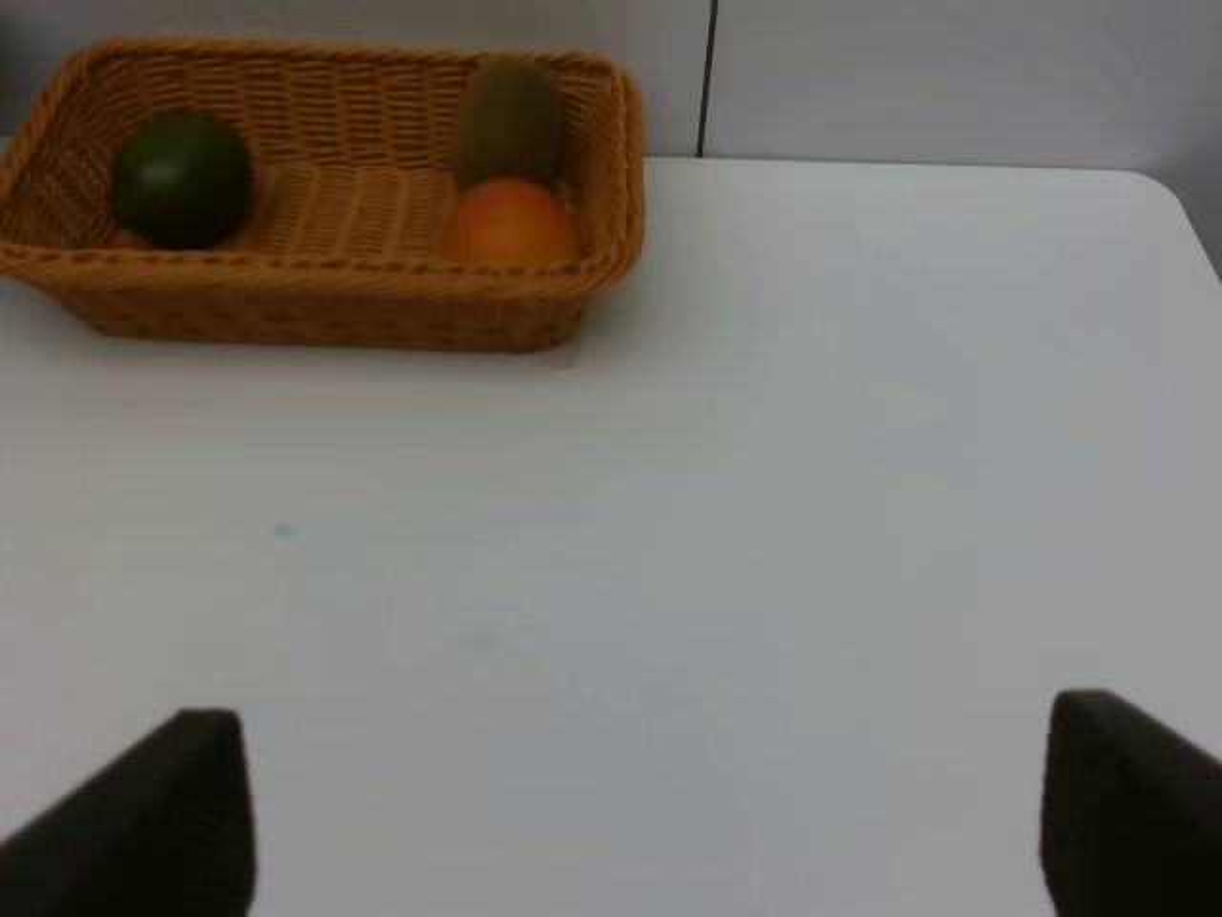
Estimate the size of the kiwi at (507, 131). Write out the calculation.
True size ≈ 6.4 cm
Opposite edges: (507, 58), (507, 176)
Size in the image = 176 - 58 = 118 px
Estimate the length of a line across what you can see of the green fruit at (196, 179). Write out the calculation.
True size ≈ 6.6 cm
Opposite edges: (113, 179), (252, 179)
Size in the image = 252 - 113 = 139 px
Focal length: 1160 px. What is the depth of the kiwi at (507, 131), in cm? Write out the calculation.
Depth = focal length · true size / size in the image = 1160 · 6.4 / 118 = 62.9 cm
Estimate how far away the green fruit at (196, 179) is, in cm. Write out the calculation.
Depth = focal length · true size / size in the image = 1160 · 6.6 / 139 = 55.1 cm
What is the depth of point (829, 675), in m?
0.447
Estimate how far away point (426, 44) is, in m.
0.657
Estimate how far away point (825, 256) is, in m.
0.636
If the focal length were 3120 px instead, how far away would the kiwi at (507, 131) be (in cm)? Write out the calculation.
Depth = focal length · true size / size in the image = 3120 · 6.4 / 118 = 169.2 cm
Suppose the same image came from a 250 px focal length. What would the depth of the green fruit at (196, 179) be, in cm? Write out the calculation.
Depth = focal length · true size / size in the image = 250 · 6.6 / 139 = 11.9 cm
